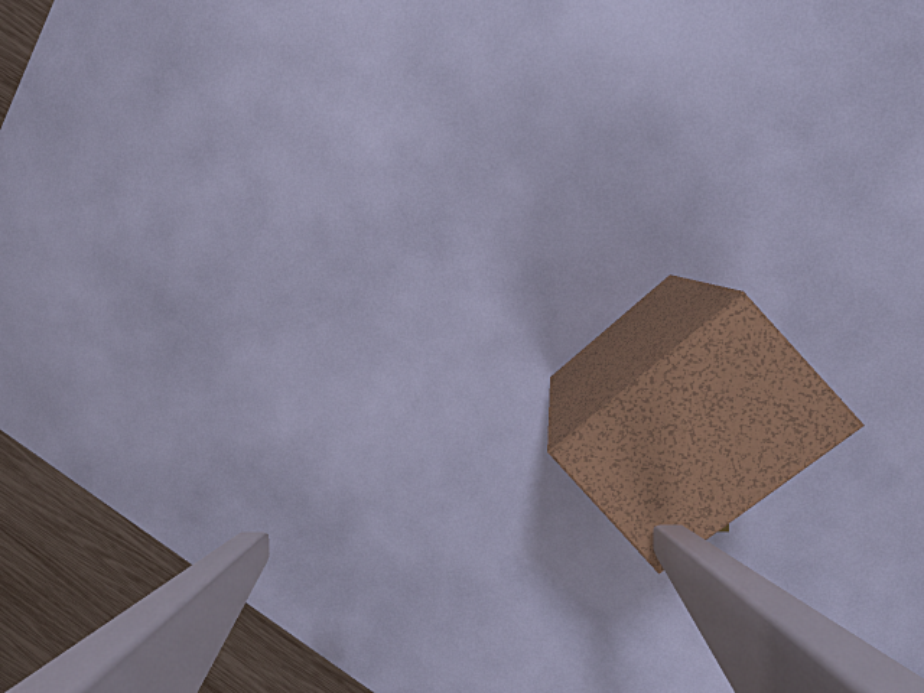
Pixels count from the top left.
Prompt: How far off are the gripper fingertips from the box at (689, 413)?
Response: 63 mm.

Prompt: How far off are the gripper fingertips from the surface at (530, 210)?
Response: 136 mm.

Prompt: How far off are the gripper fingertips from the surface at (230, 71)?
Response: 208 mm.

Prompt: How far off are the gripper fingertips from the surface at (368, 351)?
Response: 122 mm.

